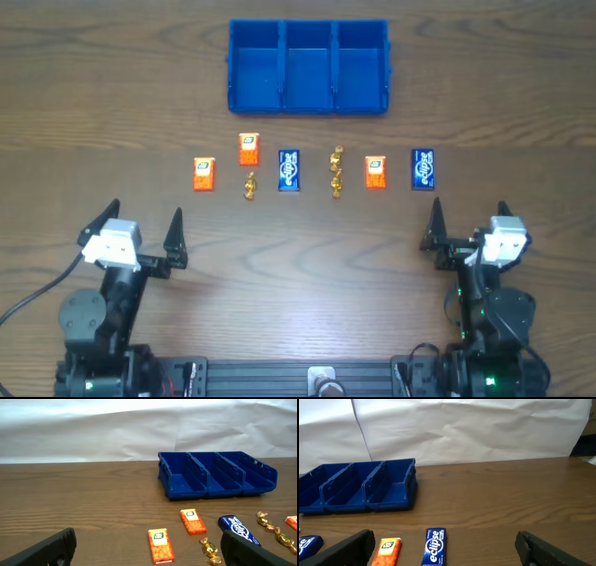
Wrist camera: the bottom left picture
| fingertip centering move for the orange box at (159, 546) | Right by 0.019 meters, down by 0.152 meters |
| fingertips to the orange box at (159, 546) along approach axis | 0.124 meters |
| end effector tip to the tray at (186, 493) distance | 0.306 meters |
